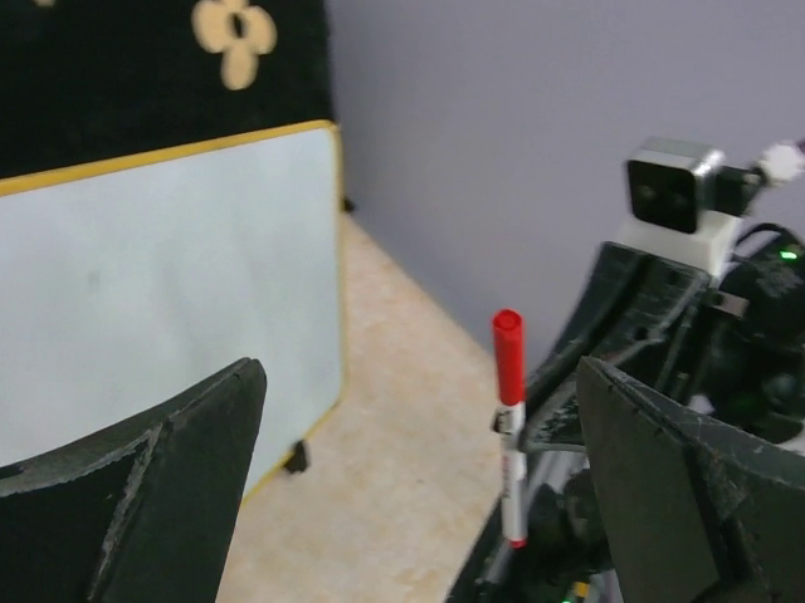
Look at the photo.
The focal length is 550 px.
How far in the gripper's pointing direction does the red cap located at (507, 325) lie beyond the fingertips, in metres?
0.046

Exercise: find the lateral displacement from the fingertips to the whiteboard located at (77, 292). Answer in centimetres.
16.9 to the left

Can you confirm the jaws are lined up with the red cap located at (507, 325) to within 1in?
No.

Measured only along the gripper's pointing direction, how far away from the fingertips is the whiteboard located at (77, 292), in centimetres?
9.4

